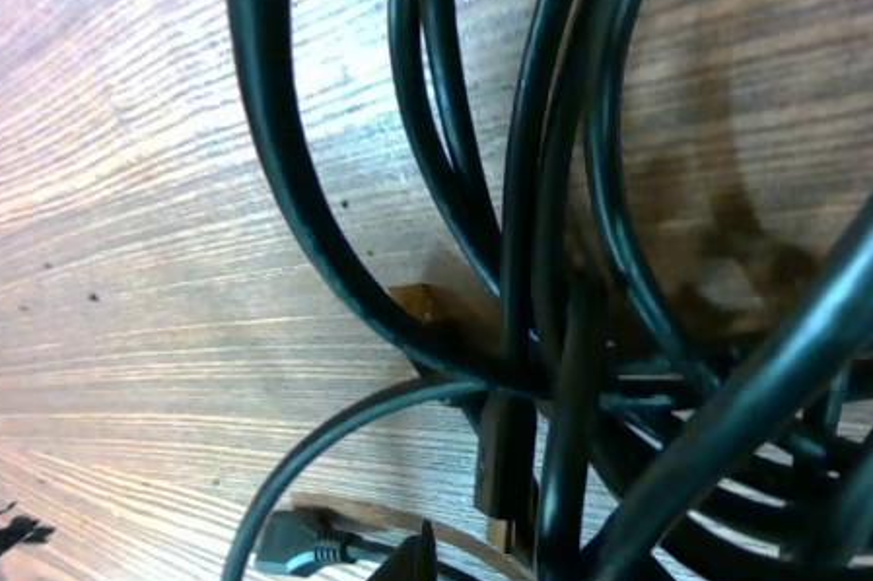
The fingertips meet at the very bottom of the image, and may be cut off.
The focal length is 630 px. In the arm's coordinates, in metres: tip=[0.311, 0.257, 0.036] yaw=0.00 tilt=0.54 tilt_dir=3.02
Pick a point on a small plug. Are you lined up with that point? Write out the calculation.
Small plug: at (304, 546)
Where the gripper would land: (589, 490)
Offset right in the picture ≈ -0.108 m
Offset up in the picture ≈ -0.072 m
Picture right, in the arm's axes = (cos(yaw), sin(yaw)) = (cos(0.00), sin(0.00)) = (1.000, 0.000)
Picture up, in the arm's axes = (-sin(yaw), cos(yaw)) = (0.000, 1.000)
Move = offset right × picture right + offset up × picture up = -0.108 × (1.000, 0.000) + (-0.072) × (0.000, 1.000) = (-0.108, -0.072) m
Target = tip + move = (0.311, 0.257) + (-0.108, -0.072) = (0.203, 0.185) m
Distance to move = √((-0.108)² + (-0.072)²) = 0.130 m
Lined up (within 0.02 m)? 0.130 ≥ 0.02, so no
